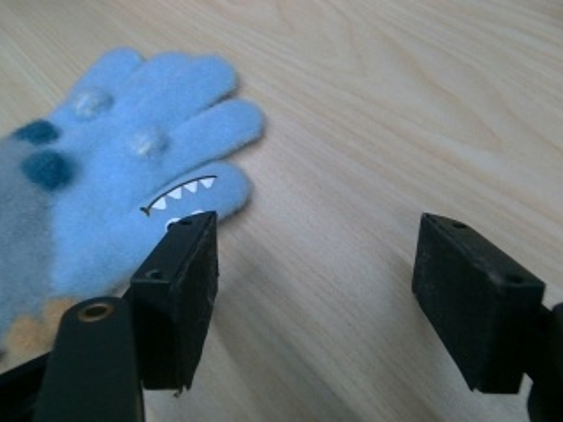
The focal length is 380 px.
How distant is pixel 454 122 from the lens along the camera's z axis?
0.450 feet

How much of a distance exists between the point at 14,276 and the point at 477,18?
195 millimetres

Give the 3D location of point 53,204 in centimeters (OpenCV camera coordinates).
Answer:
(-6.8, -0.2, 11.4)

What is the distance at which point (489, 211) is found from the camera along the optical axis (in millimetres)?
120

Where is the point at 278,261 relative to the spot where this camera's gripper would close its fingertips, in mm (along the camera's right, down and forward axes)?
(-9, 9, 2)

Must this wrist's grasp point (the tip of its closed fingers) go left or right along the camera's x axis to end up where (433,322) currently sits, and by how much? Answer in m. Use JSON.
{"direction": "right", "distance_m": 0.030}

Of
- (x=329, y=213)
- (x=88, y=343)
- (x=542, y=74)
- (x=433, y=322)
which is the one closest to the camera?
(x=88, y=343)

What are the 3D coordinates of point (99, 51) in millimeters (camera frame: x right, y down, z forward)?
(-77, -68, 161)

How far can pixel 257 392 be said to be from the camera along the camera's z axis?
0.321 ft

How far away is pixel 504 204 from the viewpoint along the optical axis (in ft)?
0.398

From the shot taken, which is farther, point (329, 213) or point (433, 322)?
point (329, 213)

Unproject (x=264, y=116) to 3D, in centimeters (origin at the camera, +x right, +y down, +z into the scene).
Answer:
(-0.6, -3.5, 14.1)

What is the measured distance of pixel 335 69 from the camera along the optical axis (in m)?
0.151

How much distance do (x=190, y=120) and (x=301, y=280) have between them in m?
0.068

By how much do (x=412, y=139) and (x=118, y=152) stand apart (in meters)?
0.100

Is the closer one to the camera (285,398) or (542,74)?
(285,398)

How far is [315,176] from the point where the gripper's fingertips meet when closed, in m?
0.024

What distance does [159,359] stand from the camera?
0.066 meters

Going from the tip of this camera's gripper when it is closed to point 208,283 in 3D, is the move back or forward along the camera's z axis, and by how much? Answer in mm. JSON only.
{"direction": "back", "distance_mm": 28}

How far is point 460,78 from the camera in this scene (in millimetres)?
147

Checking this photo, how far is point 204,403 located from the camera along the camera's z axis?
9.7 cm

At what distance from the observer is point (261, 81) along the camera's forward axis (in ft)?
0.490

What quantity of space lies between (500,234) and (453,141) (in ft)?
0.119

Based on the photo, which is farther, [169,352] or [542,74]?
[542,74]

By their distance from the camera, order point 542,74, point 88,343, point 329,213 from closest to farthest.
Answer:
point 88,343 < point 329,213 < point 542,74

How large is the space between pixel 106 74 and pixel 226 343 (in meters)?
0.110

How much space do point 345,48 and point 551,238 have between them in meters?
0.102
